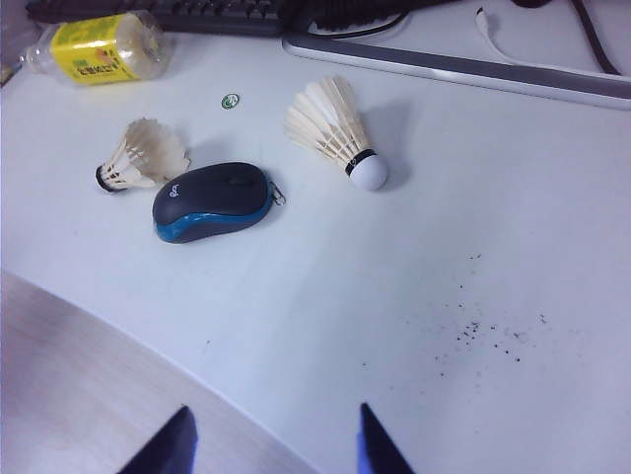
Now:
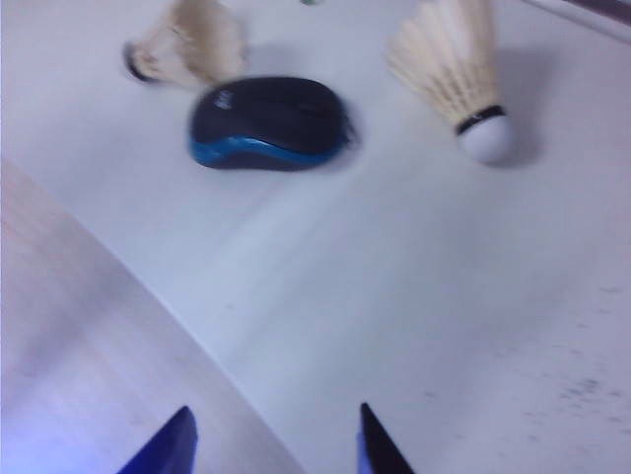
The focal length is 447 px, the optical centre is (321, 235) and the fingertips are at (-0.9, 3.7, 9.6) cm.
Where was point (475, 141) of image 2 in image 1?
[360, 177]
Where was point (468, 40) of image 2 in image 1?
[335, 111]
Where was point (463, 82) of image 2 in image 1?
[340, 139]
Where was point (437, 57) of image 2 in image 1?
[317, 127]
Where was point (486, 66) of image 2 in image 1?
[352, 125]
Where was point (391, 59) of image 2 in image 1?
[288, 135]
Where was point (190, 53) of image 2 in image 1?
[145, 163]
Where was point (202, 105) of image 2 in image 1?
[160, 198]
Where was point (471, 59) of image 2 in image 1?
[340, 123]
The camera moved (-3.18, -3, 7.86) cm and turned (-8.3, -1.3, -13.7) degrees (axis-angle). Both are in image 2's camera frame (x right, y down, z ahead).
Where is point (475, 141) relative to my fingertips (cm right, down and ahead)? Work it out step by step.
In image 1: (360, 177)
Lens distortion: small
With the camera's turn undone = (360, 177) rotated by (8.3, 1.3, 13.7) degrees = (392, 122)
Parallax in x = 392 - 475 = -83 px
Pixels from centre = 392 - 321 = 71 px
Depth = (focal length * move right - pixels from centre * move ahead) / parallax = (447 * (-3.18) - 71 * 7.86) / (-83) = (-1421.46 - 558.06) / (-83) = -1979.52 / (-83) = 23.8 cm
Right of the camera = (x - centre x) * depth / focal length = (475 - 321) * 23.8 / 447 = 8.2 cm
Down from the camera = (y - centre y) * depth / focal length = (141 - 235) * 23.8 / 447 = -5.0 cm
Offset = (right, down, depth) - fingertips = (8.2, -5.0, 23.8) - (-0.9, 3.7, 9.6) = (9.1, -8.7, 14.2) cm
Between the fingers? no
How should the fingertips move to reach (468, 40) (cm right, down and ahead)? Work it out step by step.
In image 1: (335, 111)
Lens distortion: small
With the camera's turn undone = (335, 111) rotated by (8.3, 1.3, 13.7) degrees = (385, 47)
Parallax in x = 385 - 468 = -83 px
Pixels from centre = 385 - 321 = 64 px
Depth = (focal length * move right - pixels from centre * move ahead) / parallax = (447 * (-3.18) - 64 * 7.86) / (-83) = (-1421.46 - 503.04) / (-83) = -1924.5 / (-83) = 23.2 cm
Right of the camera = (x - centre x) * depth / focal length = (468 - 321) * 23.2 / 447 = 7.6 cm
Down from the camera = (y - centre y) * depth / focal length = (40 - 235) * 23.2 / 447 = -10.1 cm
Offset = (right, down, depth) - fingertips = (7.6, -10.1, 23.2) - (-0.9, 3.7, 9.6) = (8.5, -13.8, 13.6) cm
Between the fingers? no
